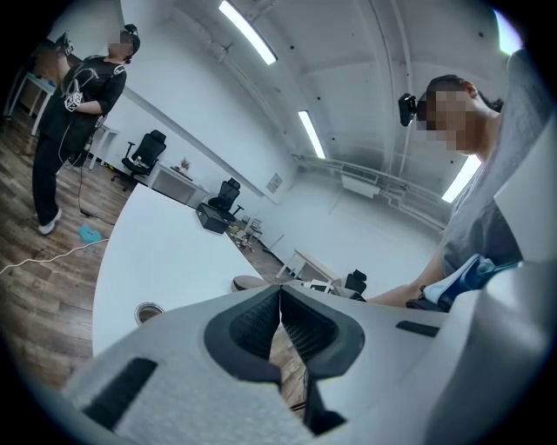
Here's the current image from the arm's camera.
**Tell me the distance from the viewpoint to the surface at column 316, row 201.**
3.9 meters

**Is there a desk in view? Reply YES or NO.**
YES

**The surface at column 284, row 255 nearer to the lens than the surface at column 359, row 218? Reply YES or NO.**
NO

